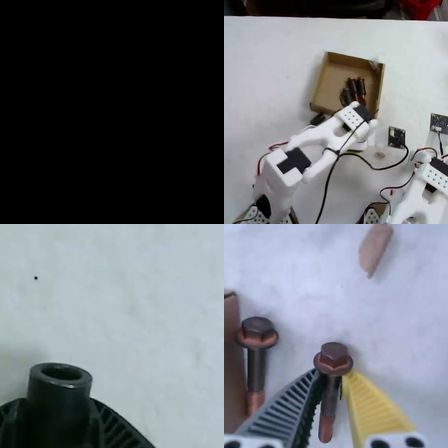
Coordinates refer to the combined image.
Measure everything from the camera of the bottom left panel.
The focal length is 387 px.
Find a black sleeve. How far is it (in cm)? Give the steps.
Position in the image: (53, 444)
Endpoints: (25, 422), (87, 433)
Apparent size = √((87 − 25)² + (433 − 422)²) = 63 px
Physical size ≈ 2.1 cm
Depth = focal length × physical size ÷ apparent size = 387 × 2.1 ÷ 63 = 12.9 cm
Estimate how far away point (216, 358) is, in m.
0.172
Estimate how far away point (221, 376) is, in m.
0.173
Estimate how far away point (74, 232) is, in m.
0.161
